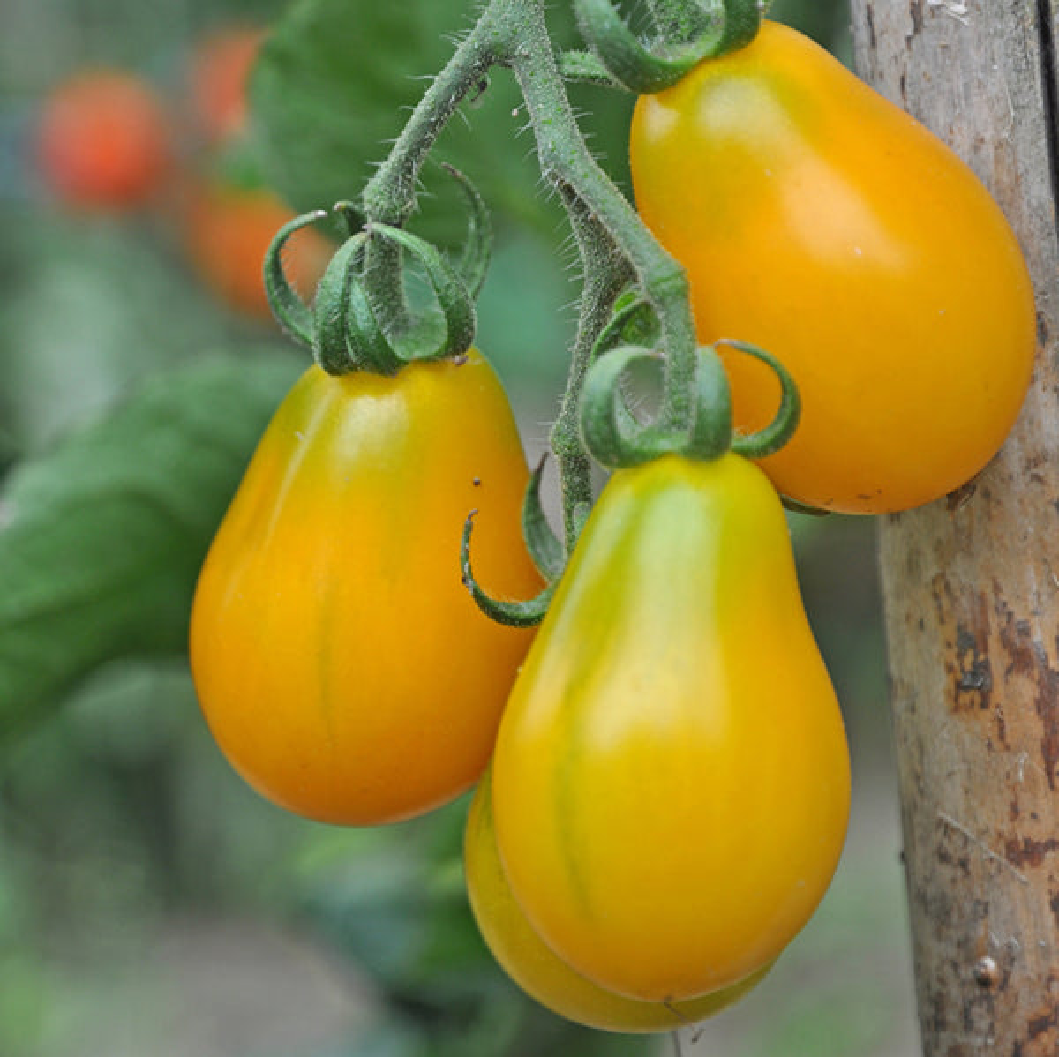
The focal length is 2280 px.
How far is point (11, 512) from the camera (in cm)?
27.4
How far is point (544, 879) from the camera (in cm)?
18.9
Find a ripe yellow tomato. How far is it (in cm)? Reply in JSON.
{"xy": [673, 740], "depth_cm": 18.3}
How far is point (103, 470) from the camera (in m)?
0.277
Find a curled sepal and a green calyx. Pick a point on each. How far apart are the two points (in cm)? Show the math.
Curled sepal: pixel (443, 293), depth ≈ 21.1 cm
Green calyx: pixel (362, 314), depth ≈ 21.1 cm
Gap in the image plane ≈ 0.8 cm
Depth gap = 21.1 − 21.1 = 0.0 cm
Straight-line distance = √(gap in the image plane² + depth gap²) = √(0.8² + 0.0²) = 0.8 cm
